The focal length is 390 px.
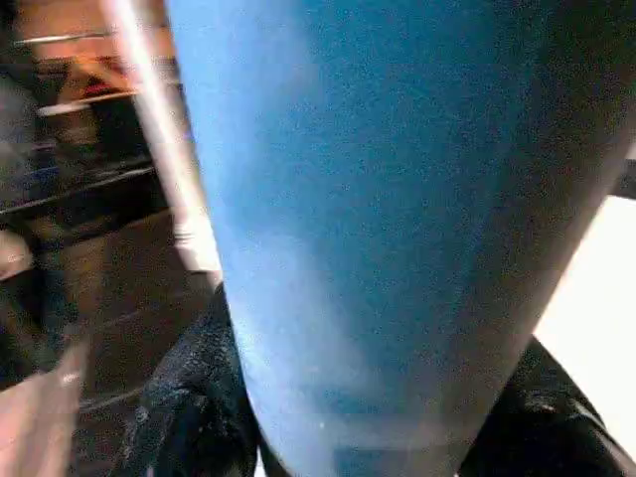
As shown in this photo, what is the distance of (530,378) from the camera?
0.226 feet

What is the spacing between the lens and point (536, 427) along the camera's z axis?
64 millimetres

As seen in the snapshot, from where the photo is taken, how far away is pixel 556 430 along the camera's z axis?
0.062 m

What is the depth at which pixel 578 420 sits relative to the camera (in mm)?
62

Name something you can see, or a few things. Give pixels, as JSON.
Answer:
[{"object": "leg", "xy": [388, 229]}]

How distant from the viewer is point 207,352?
71 millimetres

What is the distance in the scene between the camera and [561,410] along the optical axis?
2.49 inches
